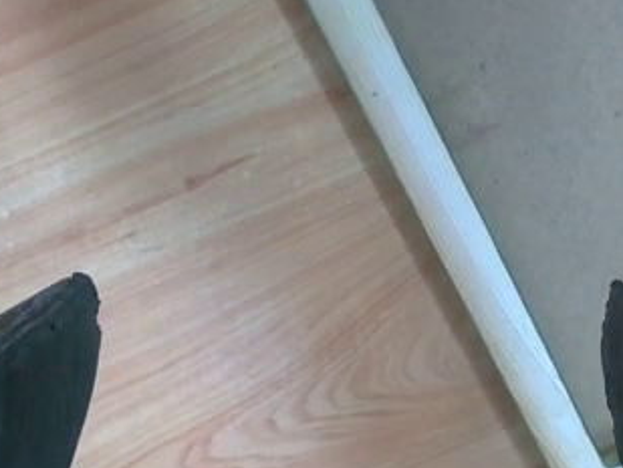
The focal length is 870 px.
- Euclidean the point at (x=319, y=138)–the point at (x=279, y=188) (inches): 0.7
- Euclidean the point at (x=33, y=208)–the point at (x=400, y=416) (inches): 5.1
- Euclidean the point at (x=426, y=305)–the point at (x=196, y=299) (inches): 2.8
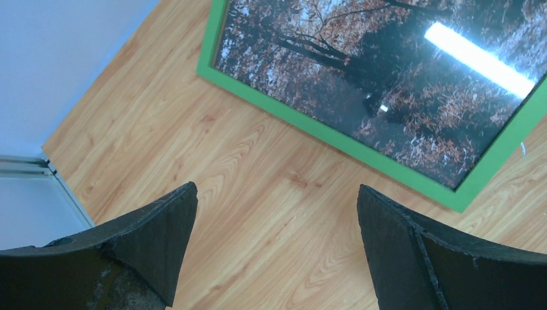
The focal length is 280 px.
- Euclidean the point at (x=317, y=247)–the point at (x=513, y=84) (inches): 12.1
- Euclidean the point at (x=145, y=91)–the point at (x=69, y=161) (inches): 8.2
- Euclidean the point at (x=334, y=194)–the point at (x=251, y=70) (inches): 8.9
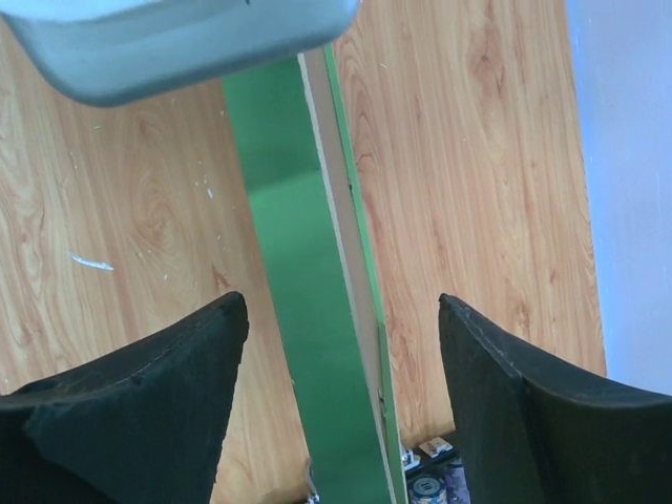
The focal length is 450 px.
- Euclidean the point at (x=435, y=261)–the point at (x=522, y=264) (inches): 5.4
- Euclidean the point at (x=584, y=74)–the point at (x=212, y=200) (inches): 19.8
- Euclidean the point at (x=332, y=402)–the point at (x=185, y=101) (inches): 13.1
